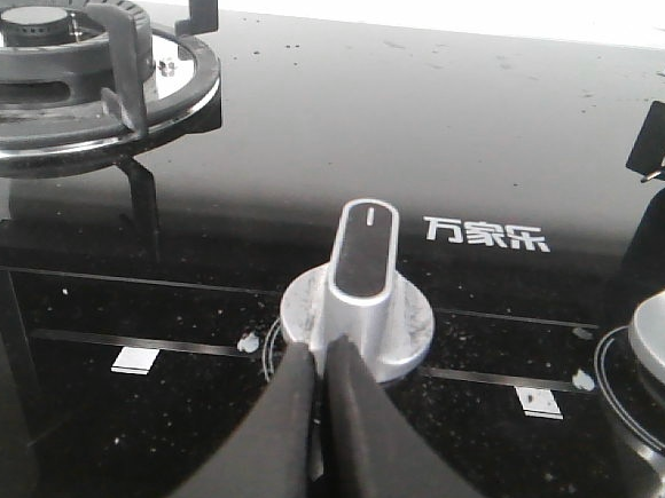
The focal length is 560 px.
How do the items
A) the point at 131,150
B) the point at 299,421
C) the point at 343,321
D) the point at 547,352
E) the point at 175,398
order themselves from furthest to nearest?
the point at 131,150
the point at 547,352
the point at 175,398
the point at 343,321
the point at 299,421

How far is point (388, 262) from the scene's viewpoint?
0.454 feet

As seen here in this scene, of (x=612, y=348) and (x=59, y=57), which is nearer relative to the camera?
(x=612, y=348)

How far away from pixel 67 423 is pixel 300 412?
8.8 centimetres

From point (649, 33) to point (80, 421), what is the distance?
0.554m

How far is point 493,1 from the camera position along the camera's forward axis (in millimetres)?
527

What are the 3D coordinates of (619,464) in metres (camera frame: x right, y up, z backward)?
(0.072, -0.054, -0.148)

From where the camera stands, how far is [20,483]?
131mm

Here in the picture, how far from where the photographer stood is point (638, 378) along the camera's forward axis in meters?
0.170

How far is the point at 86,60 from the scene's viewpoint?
264mm

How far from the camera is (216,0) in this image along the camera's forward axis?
1.148ft

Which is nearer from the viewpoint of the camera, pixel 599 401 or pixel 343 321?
pixel 343 321

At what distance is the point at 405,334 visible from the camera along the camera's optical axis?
0.150m

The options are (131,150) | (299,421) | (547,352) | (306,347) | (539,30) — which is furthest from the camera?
(539,30)

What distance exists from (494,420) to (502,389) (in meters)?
0.012

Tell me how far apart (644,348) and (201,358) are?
0.407ft

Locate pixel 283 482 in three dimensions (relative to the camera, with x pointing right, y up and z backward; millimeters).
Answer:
(-6, -27, -68)

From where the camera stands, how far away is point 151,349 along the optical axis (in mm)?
165

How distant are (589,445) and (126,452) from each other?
0.117m

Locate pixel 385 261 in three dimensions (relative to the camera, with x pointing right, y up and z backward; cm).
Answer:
(1.3, -0.3, -13.9)

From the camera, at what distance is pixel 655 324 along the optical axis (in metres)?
0.164

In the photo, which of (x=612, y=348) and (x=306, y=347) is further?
(x=612, y=348)
